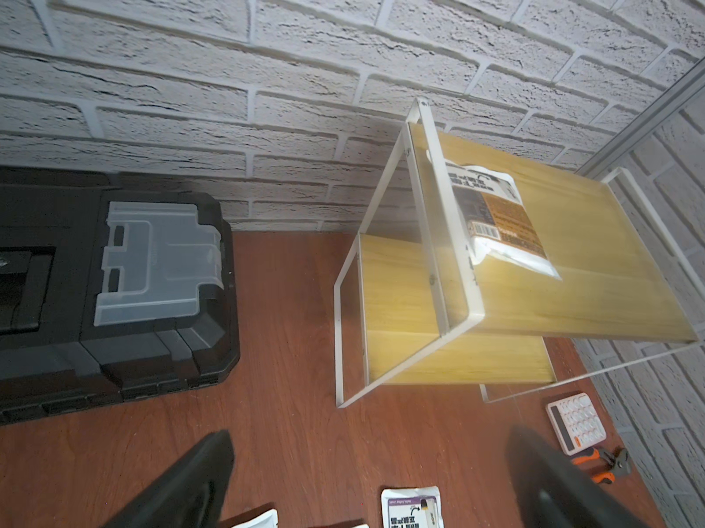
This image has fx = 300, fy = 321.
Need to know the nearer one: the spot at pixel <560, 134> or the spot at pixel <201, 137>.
The spot at pixel <201, 137>
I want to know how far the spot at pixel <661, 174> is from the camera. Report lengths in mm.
Roughly 548 mm
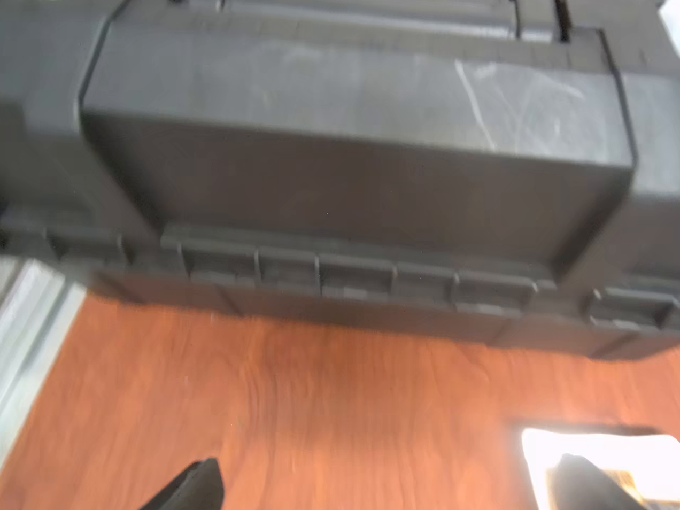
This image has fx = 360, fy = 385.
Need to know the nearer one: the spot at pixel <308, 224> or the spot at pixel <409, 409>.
The spot at pixel <308, 224>
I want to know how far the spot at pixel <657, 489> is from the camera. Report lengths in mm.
Roughly 175 mm
